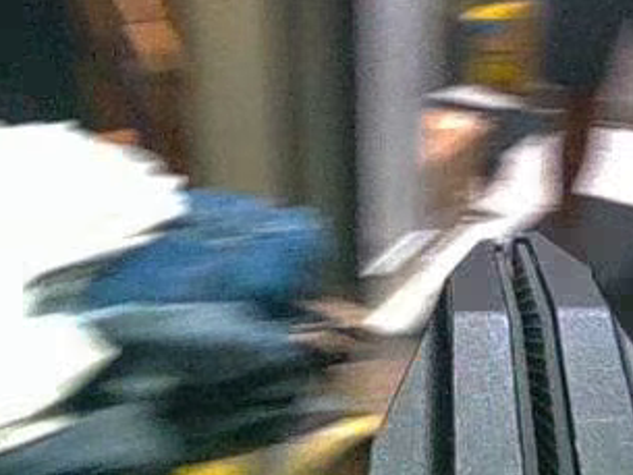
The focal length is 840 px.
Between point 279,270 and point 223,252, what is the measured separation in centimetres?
5.0

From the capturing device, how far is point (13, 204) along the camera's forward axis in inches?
21.24

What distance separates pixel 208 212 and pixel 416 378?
21.13 inches

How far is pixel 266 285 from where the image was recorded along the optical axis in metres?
0.512

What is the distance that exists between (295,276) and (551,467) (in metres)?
0.453

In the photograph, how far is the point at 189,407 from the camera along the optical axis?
0.476 metres

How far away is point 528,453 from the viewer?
0.248ft

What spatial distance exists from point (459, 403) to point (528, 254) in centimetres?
2.5

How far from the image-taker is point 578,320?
0.281 ft

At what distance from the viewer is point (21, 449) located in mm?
420

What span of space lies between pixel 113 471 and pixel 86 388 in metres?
0.045

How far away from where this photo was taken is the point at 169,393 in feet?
1.538

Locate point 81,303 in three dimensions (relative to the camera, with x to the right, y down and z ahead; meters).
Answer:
(-0.124, 0.034, 0.474)

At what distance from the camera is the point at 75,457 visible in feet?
1.439

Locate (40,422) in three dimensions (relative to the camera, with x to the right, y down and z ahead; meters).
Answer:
(-0.130, 0.087, 0.432)

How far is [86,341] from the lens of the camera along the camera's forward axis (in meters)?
0.456

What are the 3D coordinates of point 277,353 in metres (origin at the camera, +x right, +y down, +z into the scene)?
(-0.021, 0.065, 0.491)
